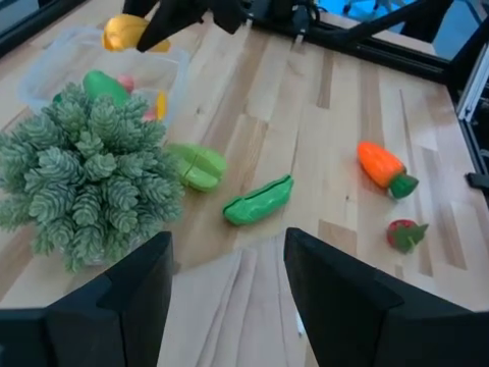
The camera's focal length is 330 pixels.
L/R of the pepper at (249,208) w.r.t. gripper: Right.
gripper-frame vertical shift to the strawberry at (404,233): 11.8 centimetres down.
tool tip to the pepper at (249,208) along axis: 22.4 centimetres.
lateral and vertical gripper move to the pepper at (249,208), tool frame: 4.4 centimetres right and 8.5 centimetres down.
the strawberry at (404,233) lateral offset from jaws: 22.1 centimetres right.
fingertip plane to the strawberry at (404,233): 22.9 centimetres.
